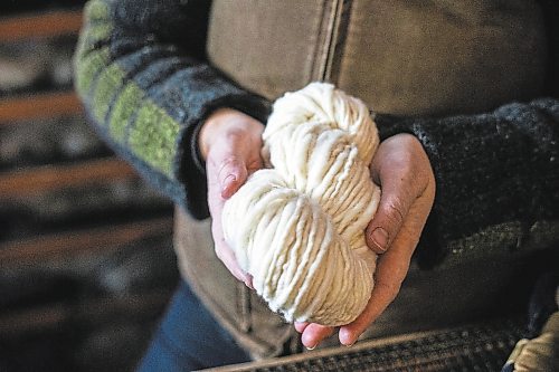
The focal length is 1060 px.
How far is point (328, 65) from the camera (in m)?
1.08
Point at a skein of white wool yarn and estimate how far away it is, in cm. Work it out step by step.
Pixel: (310, 208)
Opposite edges: (301, 320), (319, 83)
Size in pixels = sqrt((319 - 301)^2 + (320 - 83)^2) = 238 px
True size: about 20.0 cm
Distance = focal length * true size / size in pixels = 1060 * 20.0 / 238 = 89.1 cm
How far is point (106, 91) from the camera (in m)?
1.18
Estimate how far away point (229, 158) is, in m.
0.95
